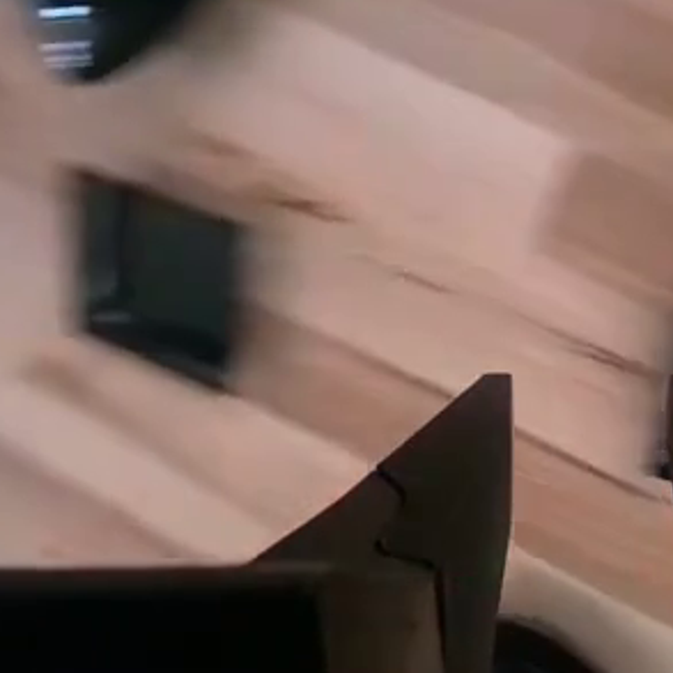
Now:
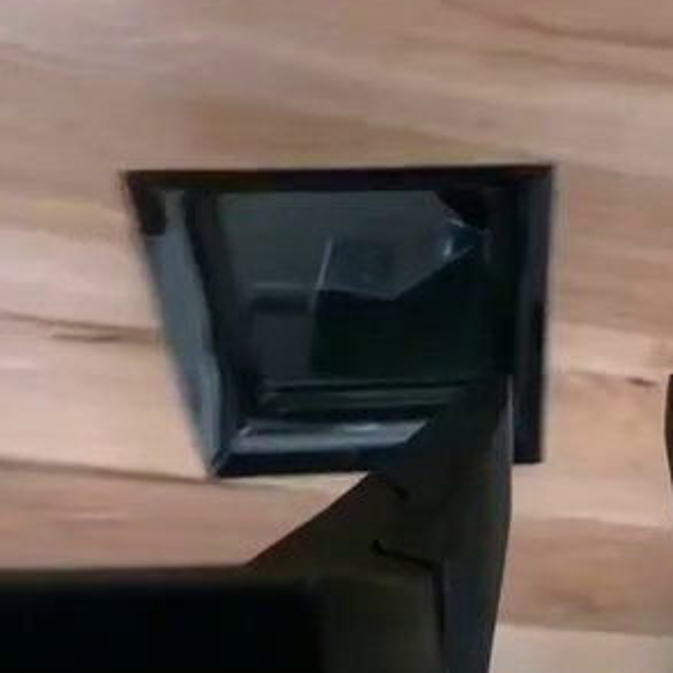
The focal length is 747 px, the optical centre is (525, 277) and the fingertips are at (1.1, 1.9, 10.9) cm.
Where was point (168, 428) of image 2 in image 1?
[608, 432]
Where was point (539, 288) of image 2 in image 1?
out of view
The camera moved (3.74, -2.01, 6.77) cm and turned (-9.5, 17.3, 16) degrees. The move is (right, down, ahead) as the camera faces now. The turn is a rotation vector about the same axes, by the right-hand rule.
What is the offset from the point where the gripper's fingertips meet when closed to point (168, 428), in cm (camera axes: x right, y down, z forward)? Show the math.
In image 1: (608, 432)
Lens distortion: small
Without the rotation = (608, 432) rotated by (9.5, -17.3, -16) degrees = (406, 310)
Shift in x = 406 - 168 = 238 px
Pixels from centre = 406 - 525 = -119 px
Depth = (focal length * move right - pixels from centre * move ahead) / shift = (747 * 3.74 - (-119) * 6.77) / 238 = (2793.78 - (-805.63)) / 238 = 3599.41 / 238 = 15.1 cm
Right of the camera = (x - centre x) * depth / focal length = (168 - 525) * 15.1 / 747 = -7.2 cm
Down from the camera = (y - centre y) * depth / focal length = (428 - 277) * 15.1 / 747 = 3.1 cm
Offset = (right, down, depth) - fingertips = (-7.2, 3.1, 15.1) - (1.1, 1.9, 10.9) = (-8.3, 1.2, 4.2) cm
Is that point where the fingertips would close? no
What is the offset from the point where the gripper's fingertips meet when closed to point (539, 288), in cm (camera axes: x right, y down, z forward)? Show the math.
In image 1: out of view, so can't triangulate
Depth by eye ~ 13.6 cm
Right of the camera = (x - centre x) * depth / focal length = (539 - 525) * 13.6 / 747 = 0.3 cm
Down from the camera = (y - centre y) * depth / focal length = (288 - 277) * 13.6 / 747 = 0.2 cm
Offset = (right, down, depth) - fingertips = (0.3, 0.2, 13.6) - (1.1, 1.9, 10.9) = (-0.8, -1.7, 2.7) cm
Is that point where the fingertips would close? no
